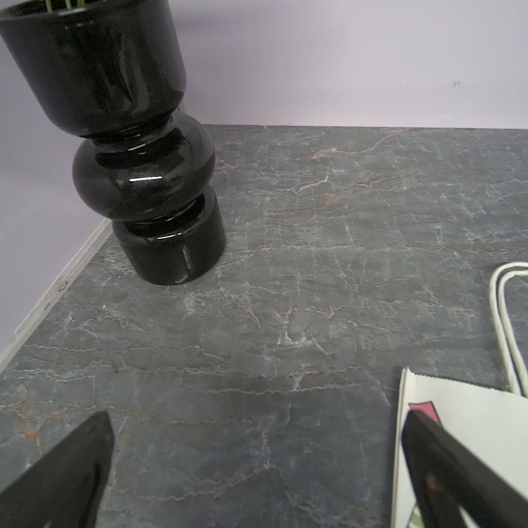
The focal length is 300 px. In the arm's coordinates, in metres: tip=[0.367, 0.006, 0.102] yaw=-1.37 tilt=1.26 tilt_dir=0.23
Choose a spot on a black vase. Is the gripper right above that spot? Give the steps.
Black vase: at (148, 182)
Spot straight below the gripper: (268, 488)
Error right in the image ≈ -0.068 m
Error up in the image ≈ 0.147 m
Image right, in the arm's axes = (cos(yaw), sin(yaw)) = (cos(-1.37), sin(-1.37)) = (0.199, -0.980)
Image up, in the arm's axes = (-sin(yaw), cos(yaw)) = (0.980, 0.199)
Move = error right * image right + error up * image up = -0.068 * (0.199, -0.980) + 0.147 * (0.980, 0.199) = (0.131, 0.096) m
New position = tip + move = (0.367, 0.006) + (0.131, 0.096) = (0.498, 0.102) m
Distance to move = sqrt(0.131^2 + 0.096^2) = 0.162 m
Lined up (within 0.02 m)? 0.162 >= 0.02, so no
